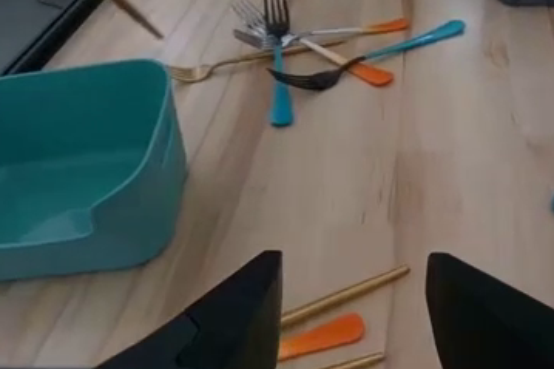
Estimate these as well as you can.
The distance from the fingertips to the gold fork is four hundred sixteen millimetres.
